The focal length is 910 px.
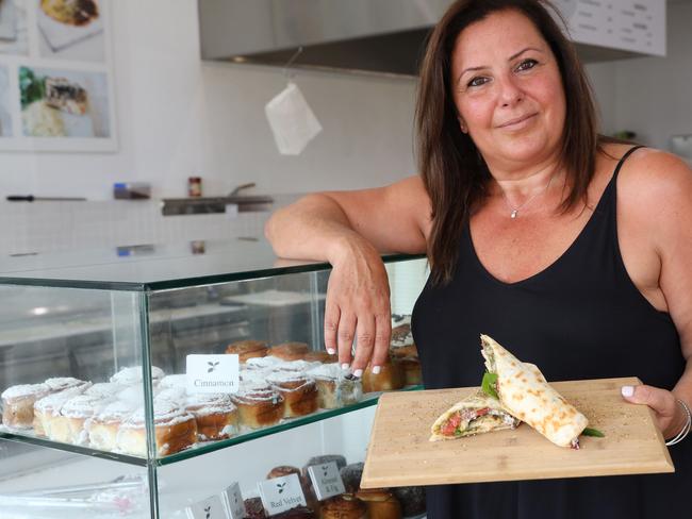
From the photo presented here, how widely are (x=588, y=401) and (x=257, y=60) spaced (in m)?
3.69

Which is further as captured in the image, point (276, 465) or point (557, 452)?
point (276, 465)

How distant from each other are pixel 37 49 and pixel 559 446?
3.38 metres

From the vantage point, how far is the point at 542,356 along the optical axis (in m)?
1.59

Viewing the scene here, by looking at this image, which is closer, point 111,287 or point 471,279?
point 111,287

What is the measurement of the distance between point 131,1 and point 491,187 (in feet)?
9.83

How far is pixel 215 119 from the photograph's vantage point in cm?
469

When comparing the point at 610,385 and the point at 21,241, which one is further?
the point at 21,241

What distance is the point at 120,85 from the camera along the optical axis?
14.0 ft

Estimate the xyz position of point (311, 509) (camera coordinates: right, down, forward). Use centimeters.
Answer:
(-8, 55, 199)

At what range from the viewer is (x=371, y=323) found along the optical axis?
1515 mm

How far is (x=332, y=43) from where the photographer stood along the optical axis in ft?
13.9

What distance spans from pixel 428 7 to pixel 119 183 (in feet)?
5.41

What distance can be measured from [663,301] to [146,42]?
339cm

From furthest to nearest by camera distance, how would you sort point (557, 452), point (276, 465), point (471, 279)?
point (276, 465) > point (471, 279) > point (557, 452)

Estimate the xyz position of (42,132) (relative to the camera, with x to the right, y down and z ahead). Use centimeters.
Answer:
(-133, -56, 396)

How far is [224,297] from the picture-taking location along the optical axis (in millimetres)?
1830

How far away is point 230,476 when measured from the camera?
6.03ft

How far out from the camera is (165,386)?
1538mm

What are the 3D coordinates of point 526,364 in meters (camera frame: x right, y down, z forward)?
(0.28, 0.16, 1.40)

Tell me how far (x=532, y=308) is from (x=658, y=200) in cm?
28

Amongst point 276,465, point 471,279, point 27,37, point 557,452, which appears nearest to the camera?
point 557,452

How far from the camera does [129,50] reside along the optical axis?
4.30 meters
